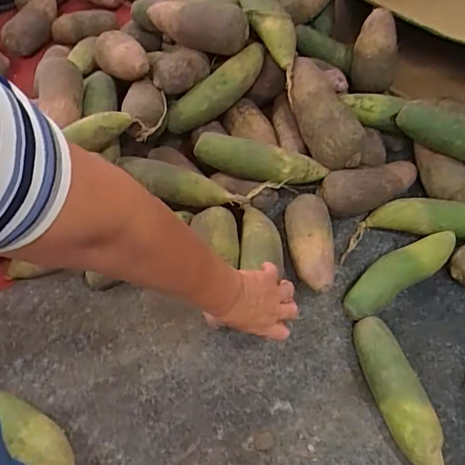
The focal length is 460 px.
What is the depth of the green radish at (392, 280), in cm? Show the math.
Endpoints: (344, 308), (454, 234)
True size ≈ 18.8 cm
Apparent size = √((454 − 344)² + (308 − 234)²) = 133 px
Depth = focal length × true size ÷ apparent size = 460 × 18.8 ÷ 133 = 65.0 cm
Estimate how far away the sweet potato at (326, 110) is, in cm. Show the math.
Endpoints: (292, 70), (360, 163)
True size ≈ 18.1 cm
Apparent size = √((360 − 292)² + (163 − 70)²) = 115 px
Depth = focal length × true size ÷ apparent size = 460 × 18.1 ÷ 115 = 72.4 cm
